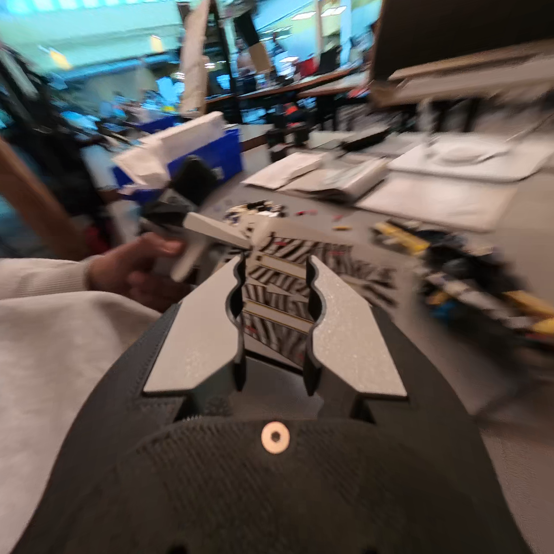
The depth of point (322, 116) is 249 cm.
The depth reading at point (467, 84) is 33 cm.
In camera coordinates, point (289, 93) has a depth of 227 cm.
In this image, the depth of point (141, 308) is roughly 19 cm.
